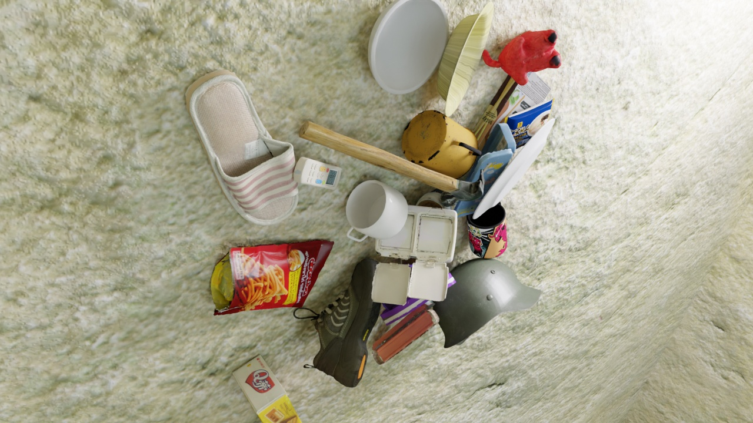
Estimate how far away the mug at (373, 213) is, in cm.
92.9
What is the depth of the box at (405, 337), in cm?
116.6
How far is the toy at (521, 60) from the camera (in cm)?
96.0
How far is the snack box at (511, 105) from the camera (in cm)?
105.3
